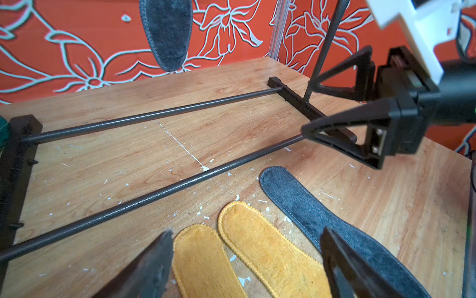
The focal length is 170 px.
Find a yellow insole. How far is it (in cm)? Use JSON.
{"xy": [291, 274], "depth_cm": 20.0}
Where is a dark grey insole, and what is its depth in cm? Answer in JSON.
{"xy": [296, 202], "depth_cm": 26.7}
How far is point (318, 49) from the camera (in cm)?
67.3
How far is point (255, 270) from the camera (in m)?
0.200
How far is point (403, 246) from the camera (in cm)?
24.2
